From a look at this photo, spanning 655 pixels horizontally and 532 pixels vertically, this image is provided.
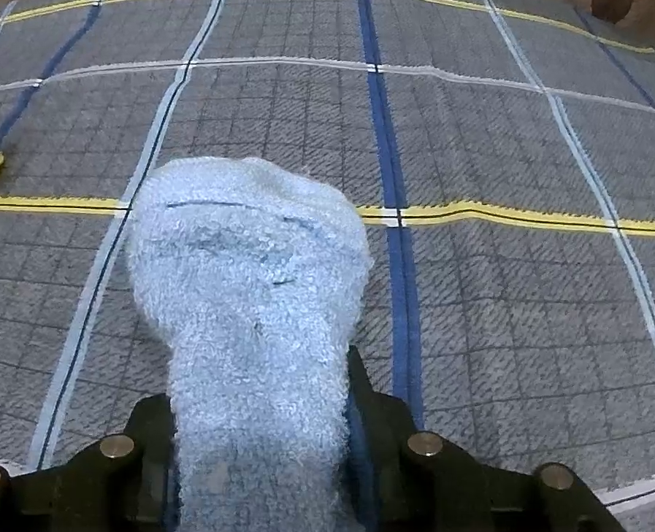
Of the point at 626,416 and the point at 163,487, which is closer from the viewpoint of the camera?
the point at 163,487

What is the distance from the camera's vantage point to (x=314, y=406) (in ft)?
0.289

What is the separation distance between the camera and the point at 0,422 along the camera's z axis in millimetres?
106

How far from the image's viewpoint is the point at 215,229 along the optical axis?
0.108 metres

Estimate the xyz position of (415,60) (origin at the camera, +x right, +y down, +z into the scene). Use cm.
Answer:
(5.3, -11.6, 23.5)

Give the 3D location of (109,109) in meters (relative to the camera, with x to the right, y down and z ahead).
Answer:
(-0.110, -0.080, 0.201)

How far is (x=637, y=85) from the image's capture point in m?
0.252

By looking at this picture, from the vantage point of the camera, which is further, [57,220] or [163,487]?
[57,220]

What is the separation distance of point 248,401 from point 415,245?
0.295ft

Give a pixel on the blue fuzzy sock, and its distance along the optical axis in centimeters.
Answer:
[252, 306], 10.1 centimeters

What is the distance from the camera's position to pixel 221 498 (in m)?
0.073

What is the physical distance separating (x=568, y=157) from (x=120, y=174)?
0.683 feet

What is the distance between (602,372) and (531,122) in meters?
0.135

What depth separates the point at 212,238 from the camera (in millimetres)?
108

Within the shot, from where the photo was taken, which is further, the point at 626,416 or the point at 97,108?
the point at 97,108

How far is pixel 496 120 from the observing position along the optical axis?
0.675 ft

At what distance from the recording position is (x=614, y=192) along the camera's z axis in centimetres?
18.0

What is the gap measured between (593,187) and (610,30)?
0.855ft
